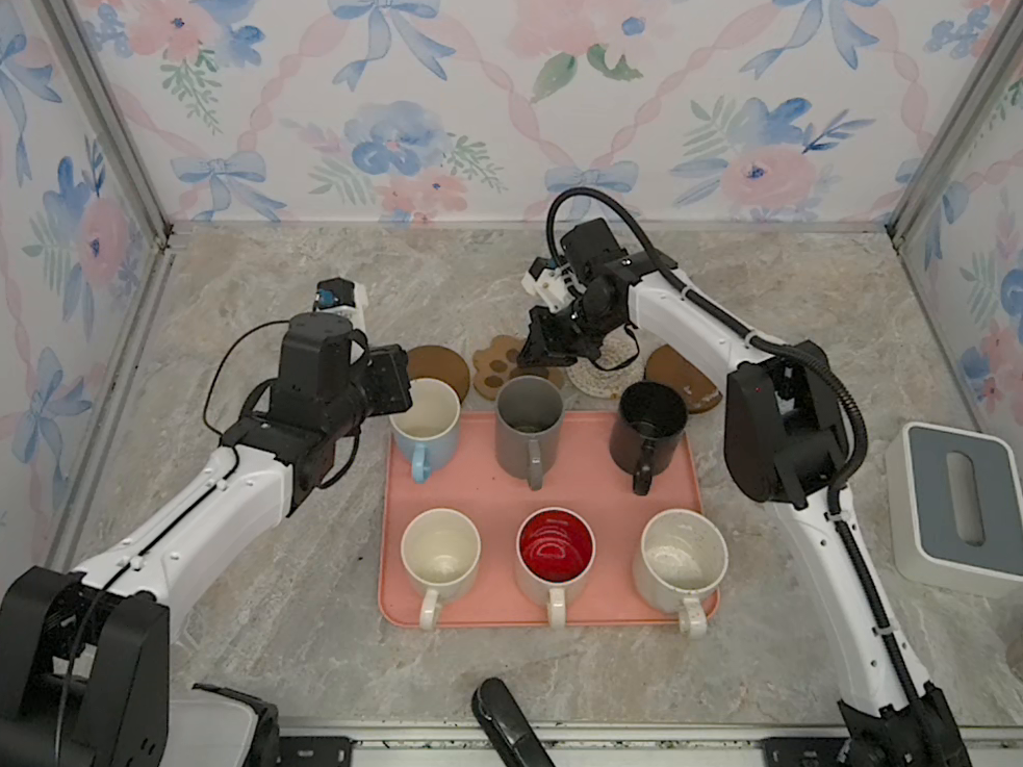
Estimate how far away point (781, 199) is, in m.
1.227
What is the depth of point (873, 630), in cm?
66.8
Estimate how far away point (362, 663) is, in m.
0.826
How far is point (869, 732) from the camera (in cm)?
67.1
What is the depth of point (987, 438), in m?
0.925
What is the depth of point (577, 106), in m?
1.100
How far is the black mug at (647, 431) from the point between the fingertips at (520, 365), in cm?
19.4
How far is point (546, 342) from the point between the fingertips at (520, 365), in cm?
10.9
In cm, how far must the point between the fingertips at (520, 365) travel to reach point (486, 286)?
15.4
